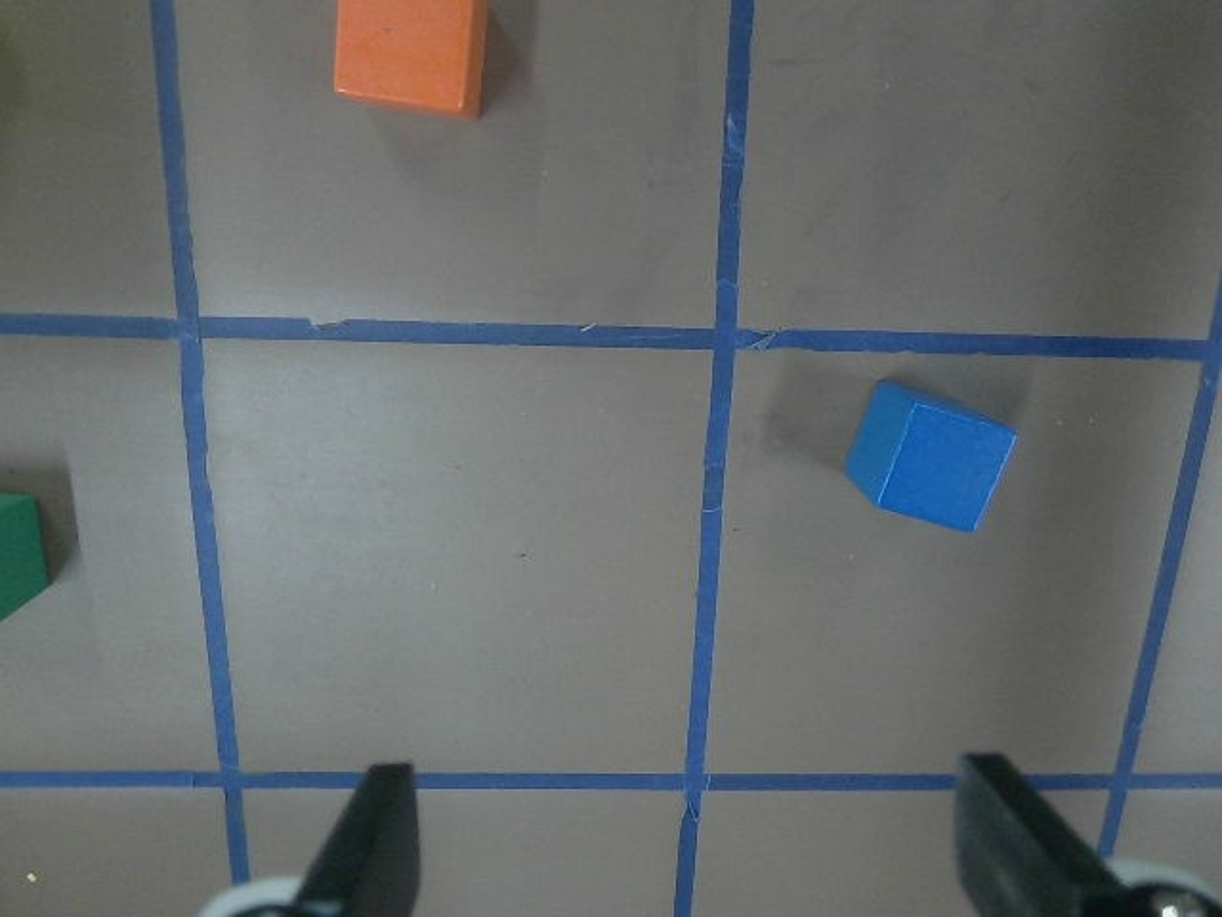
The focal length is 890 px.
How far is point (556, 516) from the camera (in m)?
0.435
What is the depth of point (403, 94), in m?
0.336
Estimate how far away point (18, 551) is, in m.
0.409
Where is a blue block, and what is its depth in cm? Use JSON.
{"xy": [927, 459], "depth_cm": 37.9}
